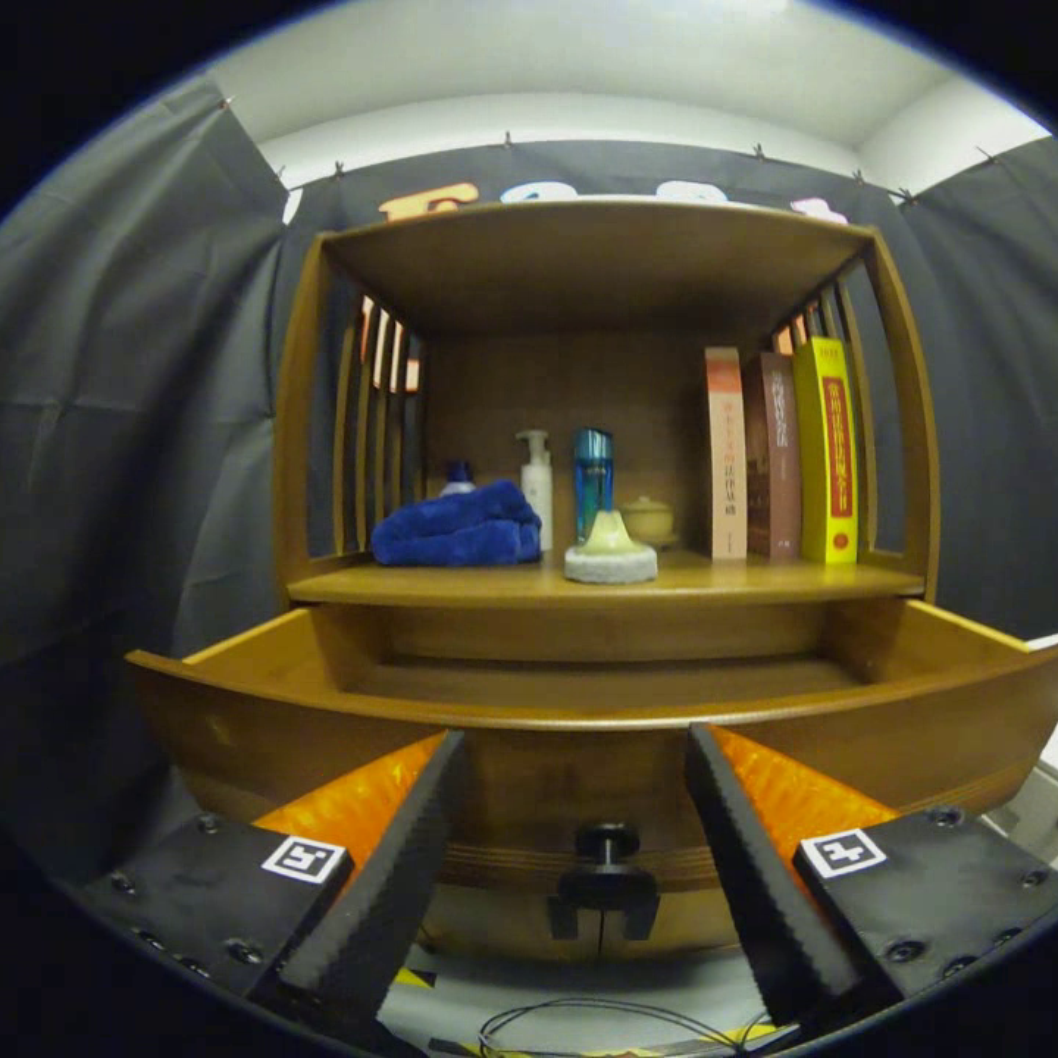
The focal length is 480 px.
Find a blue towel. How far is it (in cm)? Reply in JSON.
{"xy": [470, 526], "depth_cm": 51.4}
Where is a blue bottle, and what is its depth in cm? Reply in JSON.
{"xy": [594, 443], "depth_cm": 63.5}
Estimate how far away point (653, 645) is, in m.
0.50
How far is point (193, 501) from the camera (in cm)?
80.2
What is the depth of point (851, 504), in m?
0.45
